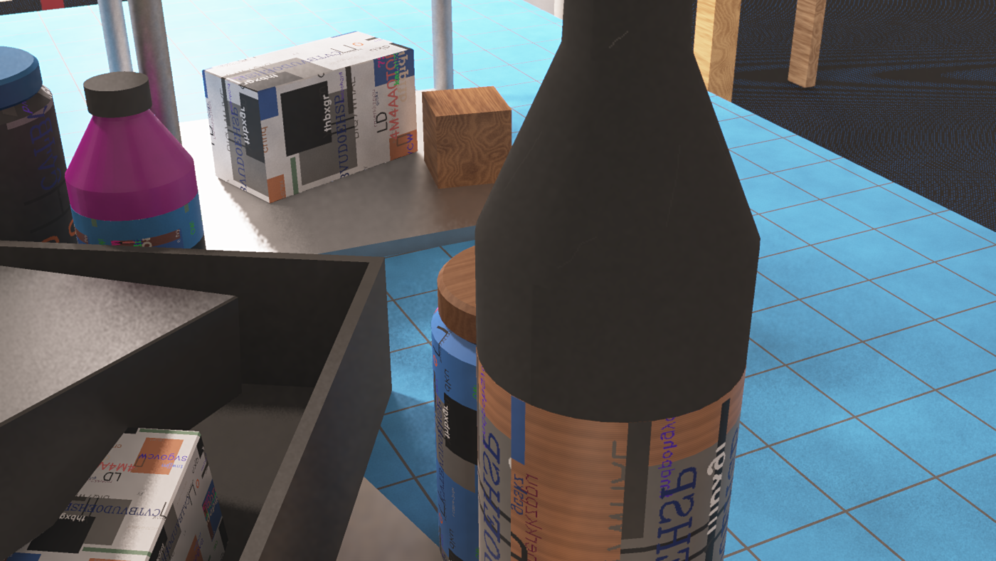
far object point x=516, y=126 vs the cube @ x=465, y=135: point x=516, y=126
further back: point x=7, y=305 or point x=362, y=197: point x=362, y=197
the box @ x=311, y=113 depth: 748 mm
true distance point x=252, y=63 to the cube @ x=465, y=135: 152 mm
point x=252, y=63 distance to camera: 764 mm
